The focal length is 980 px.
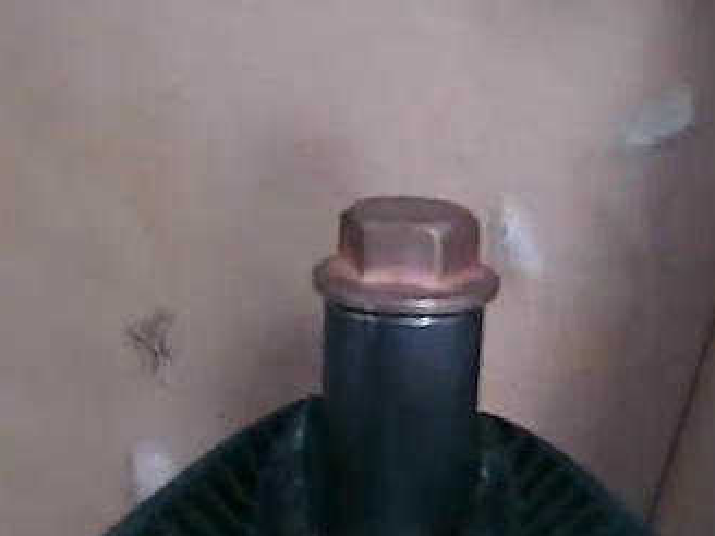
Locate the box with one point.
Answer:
[29,83]

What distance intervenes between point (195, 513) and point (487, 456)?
0.035 m

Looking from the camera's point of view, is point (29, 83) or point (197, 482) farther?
point (29, 83)

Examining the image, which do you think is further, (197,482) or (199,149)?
(199,149)

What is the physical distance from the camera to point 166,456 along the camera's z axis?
5.67 inches

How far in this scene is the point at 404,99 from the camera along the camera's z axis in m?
0.140

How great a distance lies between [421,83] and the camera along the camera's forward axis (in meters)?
0.140

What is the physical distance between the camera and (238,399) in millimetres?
143

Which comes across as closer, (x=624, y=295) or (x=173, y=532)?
(x=173, y=532)

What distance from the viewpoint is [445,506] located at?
0.113m

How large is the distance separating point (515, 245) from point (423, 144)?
0.063 feet

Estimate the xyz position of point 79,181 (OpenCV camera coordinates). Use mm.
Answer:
(-40, -12, 146)

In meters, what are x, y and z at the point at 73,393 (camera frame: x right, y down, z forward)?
(-0.041, 0.018, 0.146)

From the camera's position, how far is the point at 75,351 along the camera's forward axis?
0.478ft

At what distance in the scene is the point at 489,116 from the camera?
13.8 cm

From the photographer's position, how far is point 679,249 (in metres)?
0.135

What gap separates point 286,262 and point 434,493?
4.5cm

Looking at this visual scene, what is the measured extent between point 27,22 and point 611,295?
0.093 metres
